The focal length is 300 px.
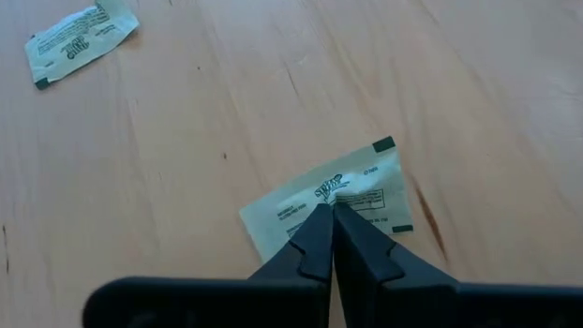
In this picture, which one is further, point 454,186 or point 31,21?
point 31,21

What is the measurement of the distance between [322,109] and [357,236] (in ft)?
0.212

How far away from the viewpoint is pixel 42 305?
0.399ft

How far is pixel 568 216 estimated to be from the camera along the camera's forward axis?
10.3 cm

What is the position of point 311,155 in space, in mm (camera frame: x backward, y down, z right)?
(-123, -4, 8)

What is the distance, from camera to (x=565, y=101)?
11.3 centimetres

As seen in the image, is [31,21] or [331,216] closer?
[331,216]

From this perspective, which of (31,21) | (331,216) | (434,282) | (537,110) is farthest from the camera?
(31,21)

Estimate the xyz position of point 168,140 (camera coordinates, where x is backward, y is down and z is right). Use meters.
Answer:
(-0.134, -0.011, -0.054)

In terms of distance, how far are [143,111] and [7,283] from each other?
3.57 inches

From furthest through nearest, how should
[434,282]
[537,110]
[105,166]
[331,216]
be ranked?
[105,166] → [537,110] → [331,216] → [434,282]

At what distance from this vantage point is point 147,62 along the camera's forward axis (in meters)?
0.148

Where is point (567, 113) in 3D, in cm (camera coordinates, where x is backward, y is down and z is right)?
(-11.2, -1.9, 10.4)

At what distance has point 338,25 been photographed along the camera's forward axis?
0.451 feet

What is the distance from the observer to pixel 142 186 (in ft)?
0.426

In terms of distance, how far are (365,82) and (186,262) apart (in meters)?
0.103

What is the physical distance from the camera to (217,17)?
149 millimetres

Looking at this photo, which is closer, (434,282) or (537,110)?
(434,282)

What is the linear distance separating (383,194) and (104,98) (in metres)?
0.136

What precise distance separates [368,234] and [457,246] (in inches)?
1.88

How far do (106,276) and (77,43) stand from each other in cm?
12.0

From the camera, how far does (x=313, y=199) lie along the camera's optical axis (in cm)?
11.6

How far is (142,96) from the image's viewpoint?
0.143 m
